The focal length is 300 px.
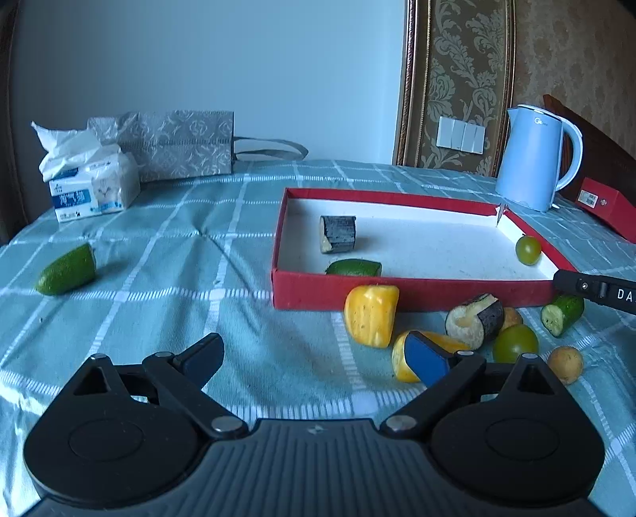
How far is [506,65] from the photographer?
2.046 ft

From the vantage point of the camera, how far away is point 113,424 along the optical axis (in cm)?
5.0

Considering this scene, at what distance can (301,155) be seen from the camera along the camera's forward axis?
637 mm

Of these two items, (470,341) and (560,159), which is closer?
(470,341)

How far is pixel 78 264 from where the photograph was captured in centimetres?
20.5

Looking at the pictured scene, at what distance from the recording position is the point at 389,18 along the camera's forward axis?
57.6 cm

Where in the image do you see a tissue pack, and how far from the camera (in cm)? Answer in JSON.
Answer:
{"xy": [90, 187], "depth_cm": 32.2}

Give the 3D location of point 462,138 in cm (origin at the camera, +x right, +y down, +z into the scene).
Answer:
(43.3, -37.2, 73.9)

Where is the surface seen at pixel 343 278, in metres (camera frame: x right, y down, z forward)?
(0.019, 0.009, 0.198)

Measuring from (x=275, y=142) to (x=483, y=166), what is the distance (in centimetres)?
65.1

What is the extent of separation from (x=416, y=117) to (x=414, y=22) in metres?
0.278

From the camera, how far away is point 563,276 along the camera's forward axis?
18.4 cm

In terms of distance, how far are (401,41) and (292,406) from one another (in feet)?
2.724

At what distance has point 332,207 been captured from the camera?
36.4 centimetres

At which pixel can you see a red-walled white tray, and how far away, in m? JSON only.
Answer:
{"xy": [413, 288], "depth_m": 0.204}

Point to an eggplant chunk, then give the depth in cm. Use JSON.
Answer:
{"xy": [338, 234], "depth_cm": 26.8}

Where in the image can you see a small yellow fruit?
[565,364]

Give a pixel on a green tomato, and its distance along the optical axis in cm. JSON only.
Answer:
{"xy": [527, 249], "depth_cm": 28.4}

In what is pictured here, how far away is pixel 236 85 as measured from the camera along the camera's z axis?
0.640 m

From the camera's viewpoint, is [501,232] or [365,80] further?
[365,80]

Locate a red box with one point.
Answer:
[604, 206]

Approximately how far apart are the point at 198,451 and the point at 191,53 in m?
0.837

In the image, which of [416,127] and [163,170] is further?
[416,127]
